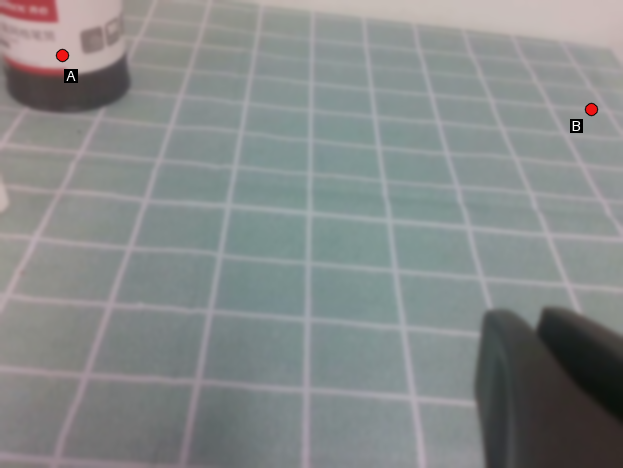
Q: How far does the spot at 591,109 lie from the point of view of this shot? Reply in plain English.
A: The spot at 591,109 sits about 53.8 centimeters away.
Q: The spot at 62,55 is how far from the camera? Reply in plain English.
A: 38.6 centimeters from the camera.
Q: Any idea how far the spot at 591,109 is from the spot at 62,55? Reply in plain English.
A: Best guess: 44.6 centimeters.
